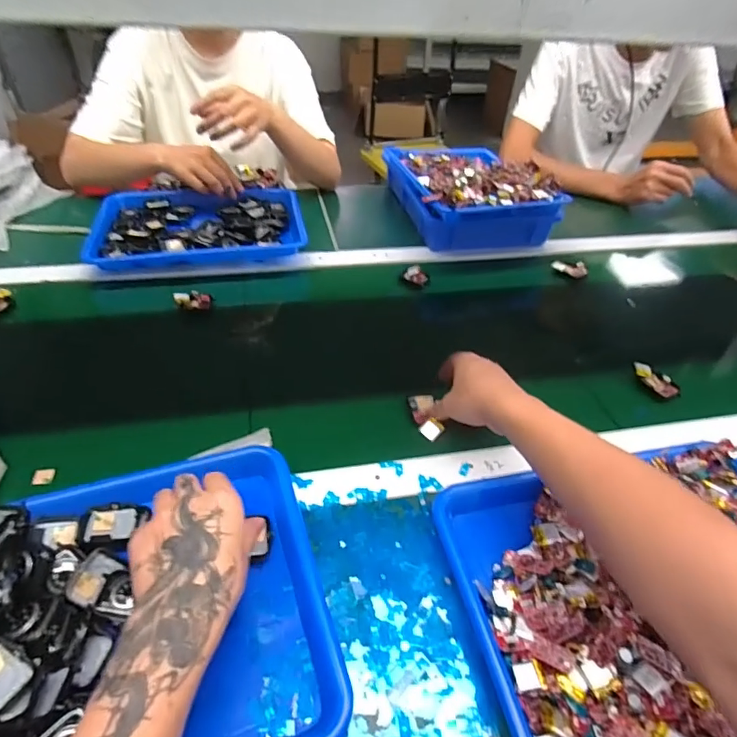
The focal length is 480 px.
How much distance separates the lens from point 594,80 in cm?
103.1

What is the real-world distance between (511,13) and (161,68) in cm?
89.4

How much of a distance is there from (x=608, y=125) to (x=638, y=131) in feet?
0.299

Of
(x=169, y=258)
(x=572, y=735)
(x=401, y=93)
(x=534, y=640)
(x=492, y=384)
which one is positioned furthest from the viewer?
(x=401, y=93)

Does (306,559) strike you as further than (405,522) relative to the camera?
No

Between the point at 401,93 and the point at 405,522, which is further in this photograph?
the point at 401,93

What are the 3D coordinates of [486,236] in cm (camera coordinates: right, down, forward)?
(19.6, -21.9, 79.2)

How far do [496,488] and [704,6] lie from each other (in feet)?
1.230

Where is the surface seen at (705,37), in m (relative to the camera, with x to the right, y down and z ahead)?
(0.204, -0.200, 0.289)

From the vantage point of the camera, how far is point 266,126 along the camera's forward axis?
0.753m

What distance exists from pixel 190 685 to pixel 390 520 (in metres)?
0.213

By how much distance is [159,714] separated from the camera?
0.250m

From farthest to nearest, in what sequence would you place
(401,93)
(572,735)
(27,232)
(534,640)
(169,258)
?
(401,93), (27,232), (169,258), (534,640), (572,735)

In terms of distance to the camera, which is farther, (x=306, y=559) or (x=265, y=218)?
(x=265, y=218)

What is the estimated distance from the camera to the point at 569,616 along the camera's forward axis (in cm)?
34.3

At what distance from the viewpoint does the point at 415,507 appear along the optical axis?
0.453 m

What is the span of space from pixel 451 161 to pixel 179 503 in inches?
33.04

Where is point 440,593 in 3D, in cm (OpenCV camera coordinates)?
(6.0, 18.6, 39.5)

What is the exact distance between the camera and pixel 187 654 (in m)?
0.274

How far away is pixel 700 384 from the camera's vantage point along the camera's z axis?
123.5 cm

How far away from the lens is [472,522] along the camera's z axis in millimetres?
433

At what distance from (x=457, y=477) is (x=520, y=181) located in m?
0.555

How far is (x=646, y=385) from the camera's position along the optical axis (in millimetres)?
597
